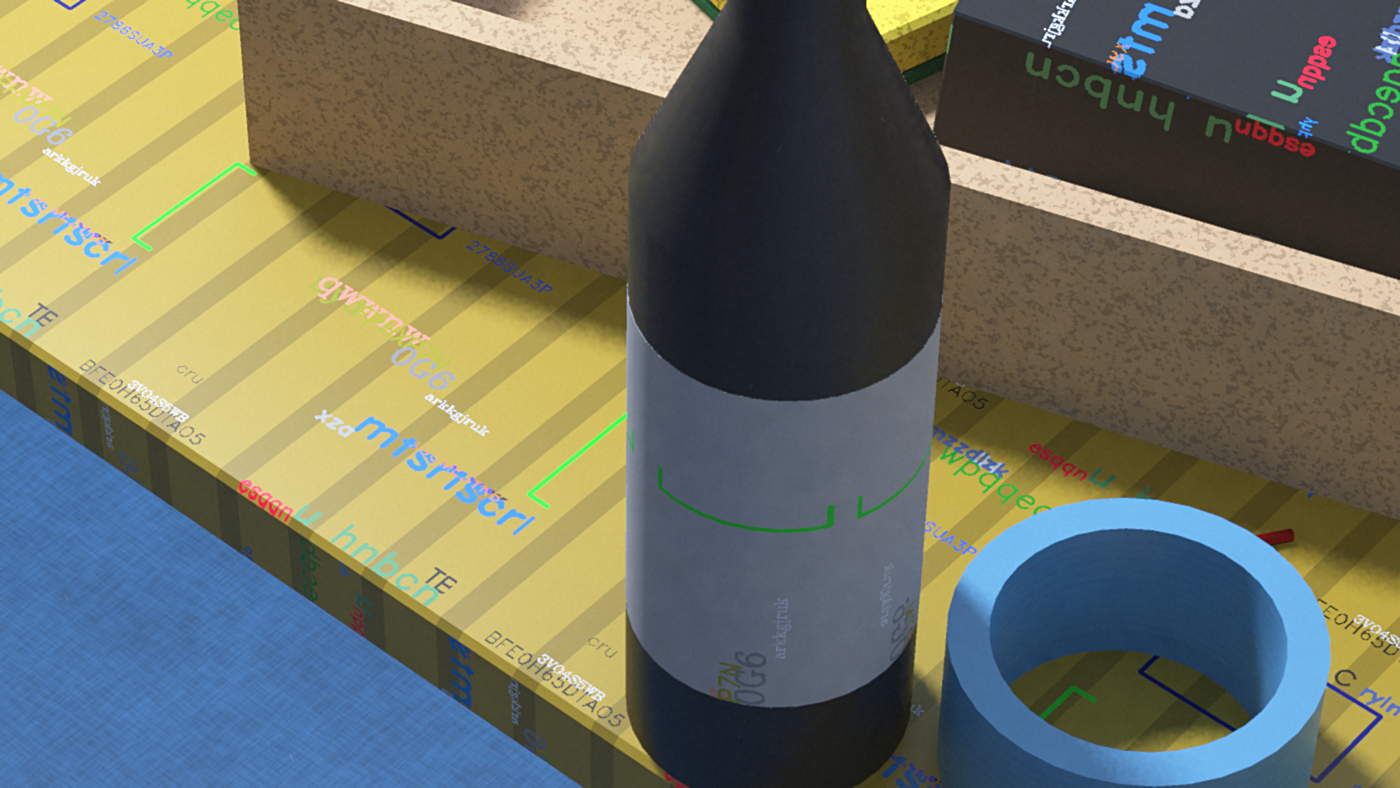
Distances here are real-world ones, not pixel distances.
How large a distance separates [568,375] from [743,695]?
0.17 metres

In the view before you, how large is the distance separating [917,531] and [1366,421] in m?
0.16

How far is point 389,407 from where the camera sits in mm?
1228

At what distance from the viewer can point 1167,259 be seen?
1173mm

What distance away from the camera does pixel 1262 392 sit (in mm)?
1192

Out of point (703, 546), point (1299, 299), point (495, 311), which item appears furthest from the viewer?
point (495, 311)

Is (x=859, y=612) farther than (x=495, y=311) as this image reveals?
No

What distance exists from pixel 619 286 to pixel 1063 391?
13.6 cm

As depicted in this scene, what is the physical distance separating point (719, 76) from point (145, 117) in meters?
0.37

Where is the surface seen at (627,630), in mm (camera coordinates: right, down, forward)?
(-19, 61, 1127)

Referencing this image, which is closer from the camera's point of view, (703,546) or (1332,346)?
(703,546)

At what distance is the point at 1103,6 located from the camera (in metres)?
1.25

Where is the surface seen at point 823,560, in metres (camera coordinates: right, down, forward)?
(0.030, 0.041, 1.063)

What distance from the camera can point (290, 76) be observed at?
4.152ft

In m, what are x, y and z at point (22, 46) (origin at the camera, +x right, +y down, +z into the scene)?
(-0.208, -0.107, 1.334)

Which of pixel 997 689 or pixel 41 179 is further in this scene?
pixel 41 179

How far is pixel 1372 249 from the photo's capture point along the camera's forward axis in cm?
123.9

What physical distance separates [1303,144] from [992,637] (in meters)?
0.19

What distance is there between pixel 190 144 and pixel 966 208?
0.832 feet

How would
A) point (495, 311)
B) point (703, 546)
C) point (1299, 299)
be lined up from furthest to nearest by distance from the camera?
1. point (495, 311)
2. point (1299, 299)
3. point (703, 546)

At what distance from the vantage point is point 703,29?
4.397 ft

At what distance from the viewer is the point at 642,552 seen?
108.9 cm

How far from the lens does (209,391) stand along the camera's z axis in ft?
4.04
